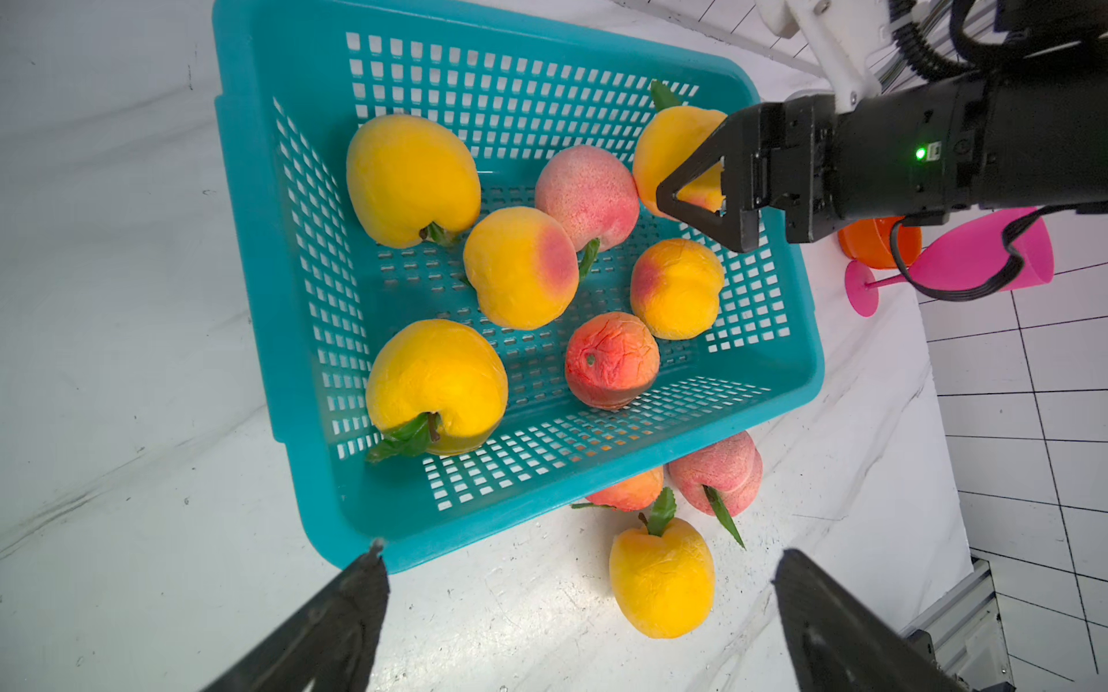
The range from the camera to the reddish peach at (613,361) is 26.6 cm.
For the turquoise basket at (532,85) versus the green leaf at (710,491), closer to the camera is the turquoise basket.
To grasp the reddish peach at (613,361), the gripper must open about 6.9 cm.
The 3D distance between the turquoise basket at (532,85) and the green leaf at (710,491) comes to 31.1 cm.
